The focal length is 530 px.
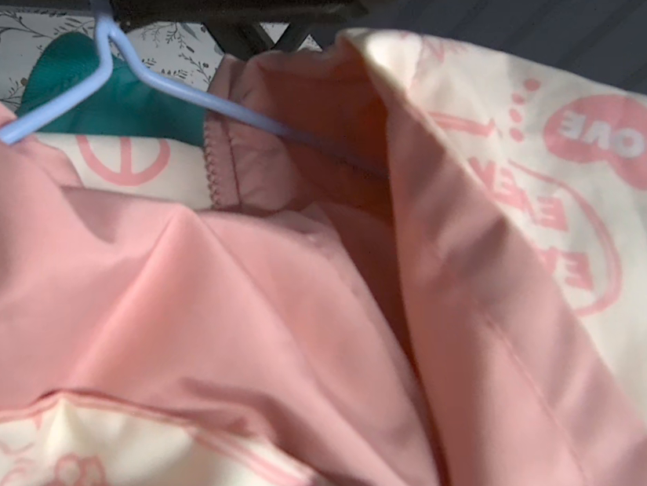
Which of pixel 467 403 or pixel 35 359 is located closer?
pixel 35 359

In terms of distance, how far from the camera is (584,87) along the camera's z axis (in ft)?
0.60

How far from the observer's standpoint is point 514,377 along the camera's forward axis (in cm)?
12.6

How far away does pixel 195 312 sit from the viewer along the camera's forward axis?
100 mm

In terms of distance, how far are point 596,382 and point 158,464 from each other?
92 millimetres

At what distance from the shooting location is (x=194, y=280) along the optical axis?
0.10 metres

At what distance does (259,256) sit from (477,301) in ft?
0.16

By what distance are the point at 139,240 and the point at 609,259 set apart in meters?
0.12

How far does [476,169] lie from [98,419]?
0.11 meters

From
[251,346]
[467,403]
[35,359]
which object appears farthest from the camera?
[467,403]

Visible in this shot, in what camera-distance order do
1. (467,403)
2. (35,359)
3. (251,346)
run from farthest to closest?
(467,403) → (251,346) → (35,359)

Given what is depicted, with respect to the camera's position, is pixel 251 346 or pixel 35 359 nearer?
pixel 35 359

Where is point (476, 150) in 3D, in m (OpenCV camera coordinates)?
(0.037, -0.023, 0.152)

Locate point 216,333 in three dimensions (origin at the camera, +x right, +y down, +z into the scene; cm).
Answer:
(-2.1, 1.6, 10.1)

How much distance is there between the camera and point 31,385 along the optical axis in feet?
0.27

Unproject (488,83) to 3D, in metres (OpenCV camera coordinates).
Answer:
(0.044, -0.043, 0.171)

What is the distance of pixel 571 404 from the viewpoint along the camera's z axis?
0.13m

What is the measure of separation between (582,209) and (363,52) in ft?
0.22

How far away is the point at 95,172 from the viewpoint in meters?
0.14

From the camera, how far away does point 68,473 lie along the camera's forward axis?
3.33 inches

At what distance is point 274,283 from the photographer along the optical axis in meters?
0.13

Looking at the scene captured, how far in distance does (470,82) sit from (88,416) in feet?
0.44
